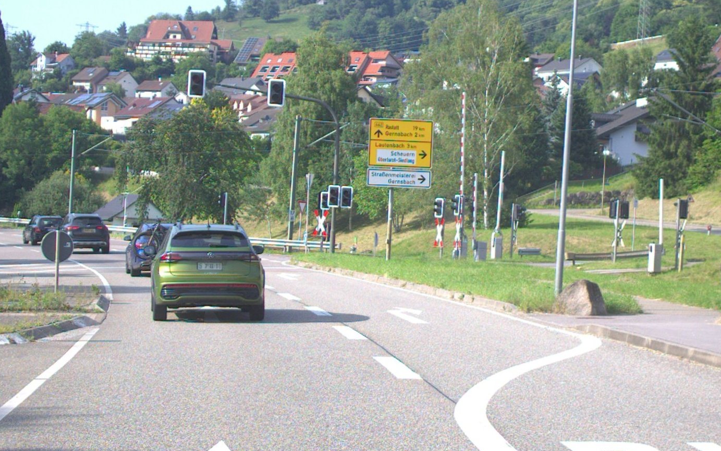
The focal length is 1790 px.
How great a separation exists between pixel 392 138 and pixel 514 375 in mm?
37410

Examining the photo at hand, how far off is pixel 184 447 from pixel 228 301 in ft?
44.8

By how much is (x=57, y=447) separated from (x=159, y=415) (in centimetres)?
217

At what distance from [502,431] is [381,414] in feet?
4.89

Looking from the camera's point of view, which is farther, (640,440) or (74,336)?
(74,336)

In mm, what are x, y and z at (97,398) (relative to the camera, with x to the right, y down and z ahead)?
(-2359, 1539, 15997)

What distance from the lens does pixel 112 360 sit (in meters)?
20.3

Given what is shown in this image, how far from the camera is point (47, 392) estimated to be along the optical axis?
16.4 meters

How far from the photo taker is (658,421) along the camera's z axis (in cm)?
1466

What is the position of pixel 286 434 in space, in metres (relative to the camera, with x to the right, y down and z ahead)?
(-0.56, 1.56, 13.48)

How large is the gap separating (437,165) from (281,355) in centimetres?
3497

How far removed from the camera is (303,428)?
1372cm

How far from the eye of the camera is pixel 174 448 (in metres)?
12.6

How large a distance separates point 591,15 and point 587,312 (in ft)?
19.3

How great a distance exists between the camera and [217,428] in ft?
45.1

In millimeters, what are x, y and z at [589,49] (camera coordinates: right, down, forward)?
(4252, -3225, 33216)

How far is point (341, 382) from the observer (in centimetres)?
1774

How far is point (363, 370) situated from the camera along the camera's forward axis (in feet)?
62.9

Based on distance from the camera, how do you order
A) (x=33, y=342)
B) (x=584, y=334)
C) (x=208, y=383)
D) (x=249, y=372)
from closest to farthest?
(x=208, y=383) < (x=249, y=372) < (x=33, y=342) < (x=584, y=334)

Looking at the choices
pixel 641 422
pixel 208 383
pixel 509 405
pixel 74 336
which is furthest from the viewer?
pixel 74 336

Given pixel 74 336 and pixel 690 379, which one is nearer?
pixel 690 379

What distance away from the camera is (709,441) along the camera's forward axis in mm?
13399
